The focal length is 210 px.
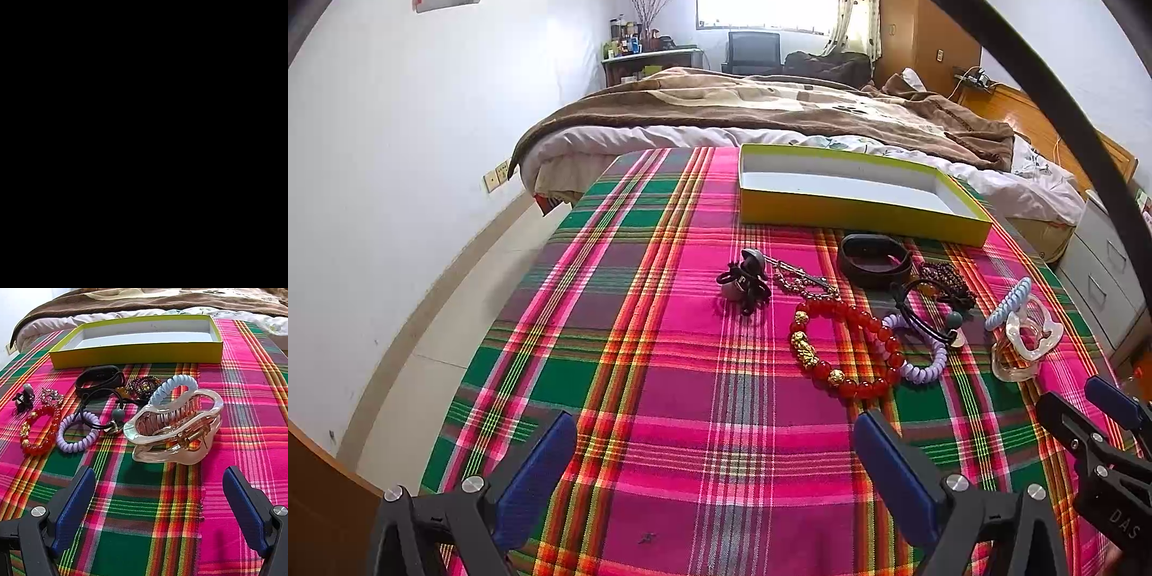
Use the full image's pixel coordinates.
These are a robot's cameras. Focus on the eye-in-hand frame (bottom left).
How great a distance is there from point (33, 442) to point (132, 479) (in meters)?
0.12

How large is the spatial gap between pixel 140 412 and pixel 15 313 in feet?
6.12

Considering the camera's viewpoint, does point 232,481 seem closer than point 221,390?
Yes

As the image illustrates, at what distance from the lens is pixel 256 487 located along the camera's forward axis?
0.14m

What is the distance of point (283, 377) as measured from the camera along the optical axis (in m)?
0.24

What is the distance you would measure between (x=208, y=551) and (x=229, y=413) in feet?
0.46

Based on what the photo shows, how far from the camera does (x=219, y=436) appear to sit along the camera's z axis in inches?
7.30

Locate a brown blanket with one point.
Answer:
[176,291]

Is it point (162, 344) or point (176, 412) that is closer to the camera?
point (176, 412)

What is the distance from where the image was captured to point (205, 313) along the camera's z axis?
2.054 feet

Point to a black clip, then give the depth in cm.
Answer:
(24, 397), 25.0 cm

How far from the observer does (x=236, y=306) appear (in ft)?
2.41

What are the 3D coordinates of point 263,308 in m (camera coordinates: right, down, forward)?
(0.563, -0.581, 0.722)

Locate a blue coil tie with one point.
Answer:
[174,389]

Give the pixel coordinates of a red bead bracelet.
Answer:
(40, 431)

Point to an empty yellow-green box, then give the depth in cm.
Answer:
(137, 352), 28.3 cm

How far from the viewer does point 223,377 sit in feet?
0.83

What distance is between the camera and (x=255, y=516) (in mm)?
71

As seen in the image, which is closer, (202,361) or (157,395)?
(157,395)

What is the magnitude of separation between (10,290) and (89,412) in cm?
181.7

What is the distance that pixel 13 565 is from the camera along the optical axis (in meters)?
0.11

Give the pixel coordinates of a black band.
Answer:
(99,378)

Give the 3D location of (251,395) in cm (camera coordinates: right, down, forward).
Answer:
(12.9, -4.2, 22.0)
